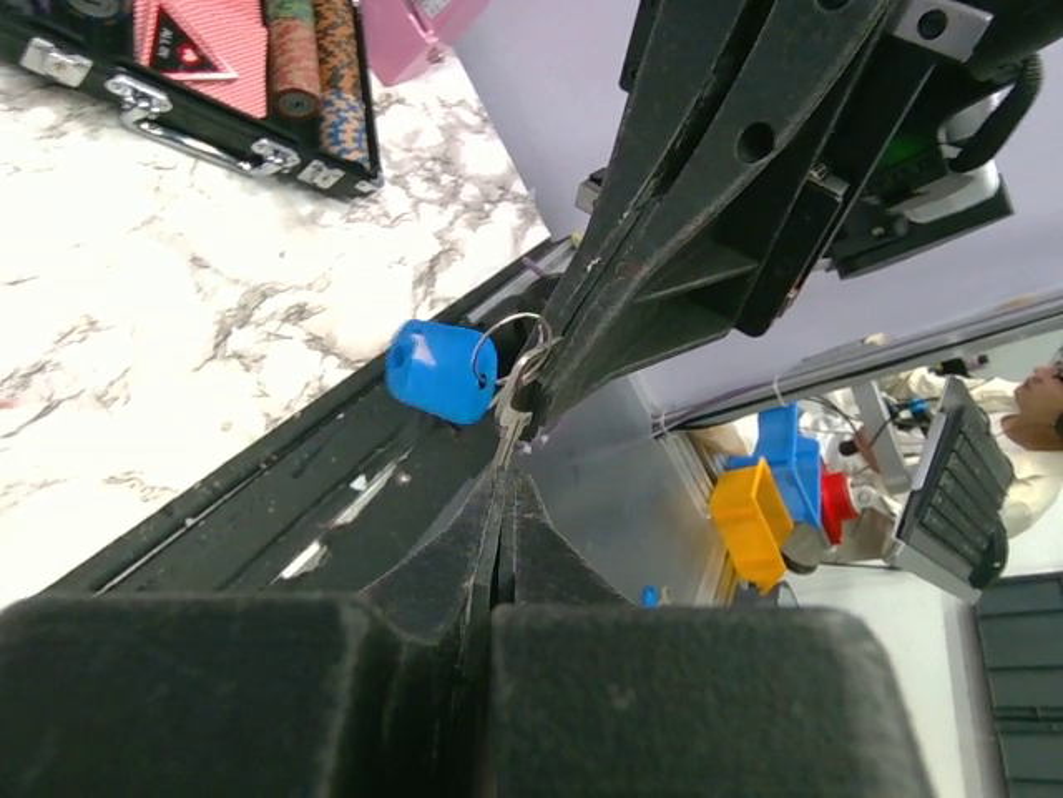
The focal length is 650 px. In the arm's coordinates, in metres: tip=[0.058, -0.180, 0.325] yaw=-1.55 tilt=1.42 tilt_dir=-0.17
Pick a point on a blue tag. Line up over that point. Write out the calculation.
Blue tag: at (434, 374)
Going straight down, the gripper lands at: (36, 616)
Offset right in the picture ~ -0.023 m (as if seen from straight overhead; perspective puts the point's pixel right of the landing spot)
Offset up in the picture ~ 0.020 m
Picture right, in the arm's axes = (cos(yaw), sin(yaw)) = (cos(-1.55), sin(-1.55)) = (0.021, -1.000)
Picture up, in the arm's axes = (-sin(yaw), cos(yaw)) = (1.000, 0.021)
Move = offset right * picture right + offset up * picture up = -0.023 * (0.021, -1.000) + 0.020 * (1.000, 0.021) = (0.020, 0.023) m
Target = tip + move = (0.058, -0.180) + (0.020, 0.023) = (0.078, -0.157) m
Distance to move = sqrt(0.020**2 + 0.023**2) = 0.030 m
Lined up before the move (within 0.02 m)? 0.030 >= 0.02, so no
